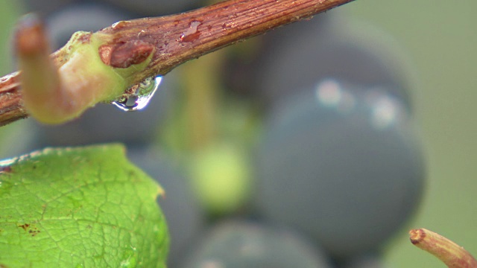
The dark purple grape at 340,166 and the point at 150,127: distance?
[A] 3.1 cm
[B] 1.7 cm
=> B
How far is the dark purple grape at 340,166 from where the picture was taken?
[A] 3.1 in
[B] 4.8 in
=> A
